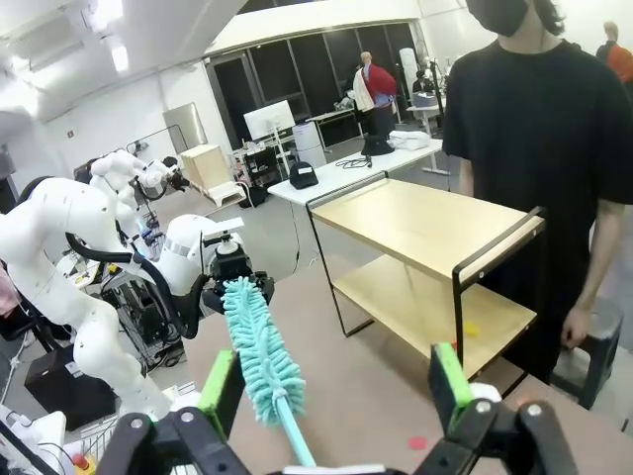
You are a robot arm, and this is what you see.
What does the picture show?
It shows a robot workspace with a teal fluffy duster, a two-tier wooden shelf, a white robot arm and a person in black standing nearby.
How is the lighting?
The room is brightly lit by ceiling lights, which look washed out at the upper left.
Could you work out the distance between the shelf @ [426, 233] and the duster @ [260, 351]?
0.29 metres
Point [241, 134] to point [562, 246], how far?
6.34 metres
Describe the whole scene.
A gripper with green-tipped fingers is in the foreground, near a teal fluffy duster on a brown work surface. A two-tier wooden shelf with a black frame stands on the surface, with a white robot arm to the left and a person in a black shirt and dark face mask to the right. Behind them is a bright room with white tables, a monitor, another robot arm and more people or figures.
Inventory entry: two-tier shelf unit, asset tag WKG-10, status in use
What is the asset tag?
WKG-10
